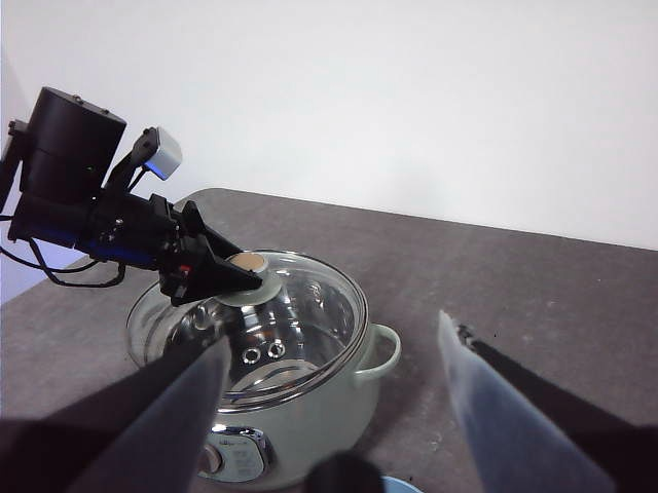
end effector approach distance the lid located at [299, 309]: 37.5 cm
fingers to the steamer located at [320, 406] forward along the gripper's pointing direction: 22.0 cm
alignment offset from the tool axis to the steamer located at [320, 406]: 1.5 cm to the left, then 21.3 cm down
the lid located at [299, 309] lateral offset from the fingertips: 4.4 cm to the left
